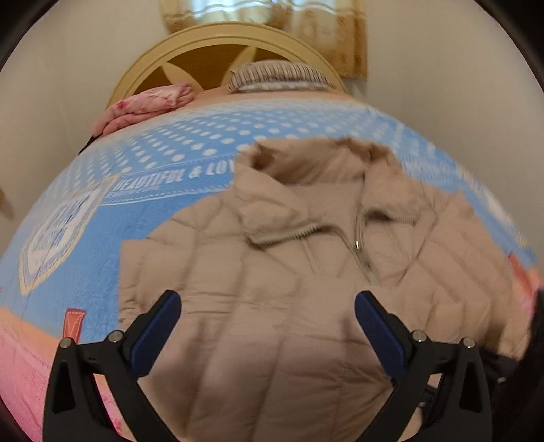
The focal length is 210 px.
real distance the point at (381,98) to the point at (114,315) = 206 cm.
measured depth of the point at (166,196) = 32 cm.
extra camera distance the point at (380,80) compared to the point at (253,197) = 97 cm.
